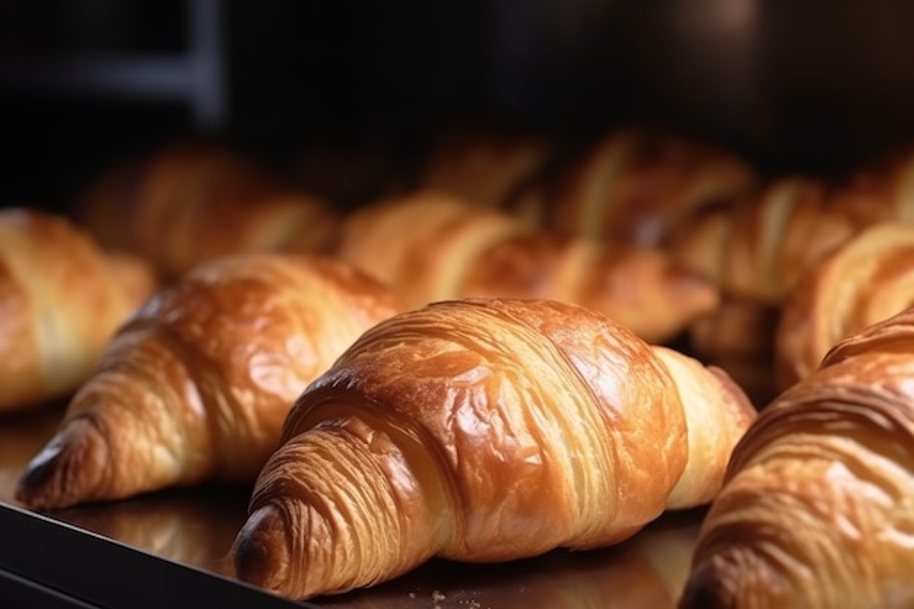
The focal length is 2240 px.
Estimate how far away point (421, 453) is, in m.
0.55
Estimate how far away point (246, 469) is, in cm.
64.8
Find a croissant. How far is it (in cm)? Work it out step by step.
Location: (484, 444)
Endpoints: (251, 501), (738, 387)
Apparent size = sqrt((738 - 251)^2 + (501 - 387)^2) = 500 px
Physical size: about 12.5 cm
Distance from the camera = focal length * physical size / apparent size = 2240 * 12.5 / 500 = 56.0 cm
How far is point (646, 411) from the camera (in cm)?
57.2
